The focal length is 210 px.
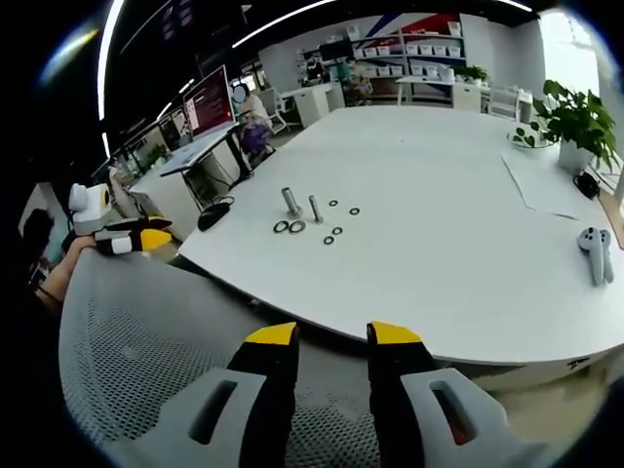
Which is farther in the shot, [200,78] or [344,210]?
[200,78]

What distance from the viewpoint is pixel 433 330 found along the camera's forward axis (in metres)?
0.210

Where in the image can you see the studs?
(291, 202)

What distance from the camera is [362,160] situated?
53.8cm

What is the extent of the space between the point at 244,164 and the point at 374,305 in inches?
35.00

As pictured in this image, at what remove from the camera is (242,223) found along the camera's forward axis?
46.7cm

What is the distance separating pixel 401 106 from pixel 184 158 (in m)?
1.063

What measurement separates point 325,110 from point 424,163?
358.8 centimetres

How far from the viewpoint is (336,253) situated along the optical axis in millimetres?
336

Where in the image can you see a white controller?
(595, 253)

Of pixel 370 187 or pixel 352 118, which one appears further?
pixel 352 118

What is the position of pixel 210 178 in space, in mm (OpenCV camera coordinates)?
(-1354, -655, 2099)

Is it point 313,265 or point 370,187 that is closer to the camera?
point 313,265

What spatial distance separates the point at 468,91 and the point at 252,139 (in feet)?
9.130

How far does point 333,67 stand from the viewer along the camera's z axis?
9.677 feet

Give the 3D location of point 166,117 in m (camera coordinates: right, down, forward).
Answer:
(-3.807, -2.808, 3.218)

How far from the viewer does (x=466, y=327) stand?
195 mm

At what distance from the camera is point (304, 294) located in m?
0.295

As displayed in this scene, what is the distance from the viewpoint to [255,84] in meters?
3.981
